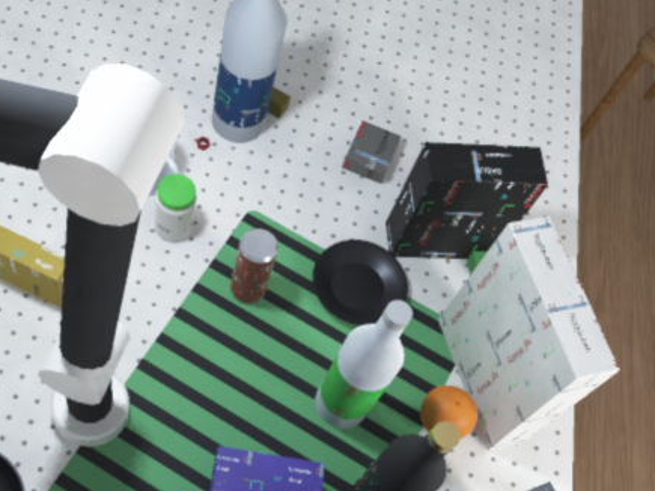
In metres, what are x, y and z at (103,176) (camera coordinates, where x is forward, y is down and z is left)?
(0.616, -0.048, 0.156)

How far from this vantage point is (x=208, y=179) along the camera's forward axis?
142.1 cm

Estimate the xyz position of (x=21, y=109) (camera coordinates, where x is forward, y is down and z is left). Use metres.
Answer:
(0.634, -0.098, 0.219)

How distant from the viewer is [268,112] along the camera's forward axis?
59.33 inches

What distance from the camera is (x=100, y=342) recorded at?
92.4 centimetres

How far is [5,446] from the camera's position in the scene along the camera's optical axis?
1.146 meters

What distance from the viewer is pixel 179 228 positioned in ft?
4.322

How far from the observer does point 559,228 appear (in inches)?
59.34

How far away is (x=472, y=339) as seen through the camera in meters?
1.281

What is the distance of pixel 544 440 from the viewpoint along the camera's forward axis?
1.313m

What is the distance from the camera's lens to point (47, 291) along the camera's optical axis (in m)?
1.232

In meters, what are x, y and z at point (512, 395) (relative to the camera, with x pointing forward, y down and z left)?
(1.195, 0.196, -0.240)
